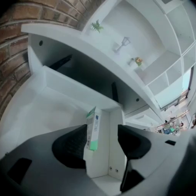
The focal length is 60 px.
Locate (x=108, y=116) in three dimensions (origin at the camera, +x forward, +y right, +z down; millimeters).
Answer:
(292, 57, 98)

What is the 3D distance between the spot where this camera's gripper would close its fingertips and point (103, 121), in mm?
167

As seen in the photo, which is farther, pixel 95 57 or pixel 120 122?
pixel 120 122

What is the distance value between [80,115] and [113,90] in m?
0.269

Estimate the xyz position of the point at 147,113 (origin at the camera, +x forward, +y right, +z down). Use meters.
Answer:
(0.194, 0.210, 0.068)

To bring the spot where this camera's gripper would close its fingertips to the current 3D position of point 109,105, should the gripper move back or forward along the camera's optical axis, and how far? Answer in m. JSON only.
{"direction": "forward", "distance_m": 0.142}

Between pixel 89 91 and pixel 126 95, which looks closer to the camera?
pixel 89 91

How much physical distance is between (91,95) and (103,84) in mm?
247

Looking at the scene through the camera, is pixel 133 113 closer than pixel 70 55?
Yes

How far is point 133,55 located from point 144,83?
1.168ft

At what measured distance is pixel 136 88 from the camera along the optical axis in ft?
0.352

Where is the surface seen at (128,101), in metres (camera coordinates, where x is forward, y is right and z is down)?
(0.251, 0.141, 0.017)

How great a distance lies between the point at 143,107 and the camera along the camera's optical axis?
178 millimetres

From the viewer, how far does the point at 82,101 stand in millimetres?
244

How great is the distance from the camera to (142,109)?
0.180m

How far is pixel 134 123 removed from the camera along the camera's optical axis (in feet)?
0.964

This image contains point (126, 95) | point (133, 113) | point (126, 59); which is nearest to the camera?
point (133, 113)

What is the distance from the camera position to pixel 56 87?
192 millimetres

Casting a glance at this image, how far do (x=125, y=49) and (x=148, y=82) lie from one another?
433 mm

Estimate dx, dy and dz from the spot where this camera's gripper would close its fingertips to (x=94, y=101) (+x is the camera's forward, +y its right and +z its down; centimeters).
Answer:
(13.0, -3.2, -3.8)

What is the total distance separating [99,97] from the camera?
0.725 feet

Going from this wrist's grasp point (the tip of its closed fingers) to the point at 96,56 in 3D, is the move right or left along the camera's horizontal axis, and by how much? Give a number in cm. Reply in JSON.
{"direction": "left", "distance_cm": 1.9}

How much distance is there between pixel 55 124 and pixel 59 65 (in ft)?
0.892

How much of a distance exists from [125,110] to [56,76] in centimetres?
30.1

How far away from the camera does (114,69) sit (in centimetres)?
8.6

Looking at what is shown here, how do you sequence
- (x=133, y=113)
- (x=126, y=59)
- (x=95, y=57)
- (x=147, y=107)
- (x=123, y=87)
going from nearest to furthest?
(x=95, y=57) < (x=147, y=107) < (x=133, y=113) < (x=123, y=87) < (x=126, y=59)

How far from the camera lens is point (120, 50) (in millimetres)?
438
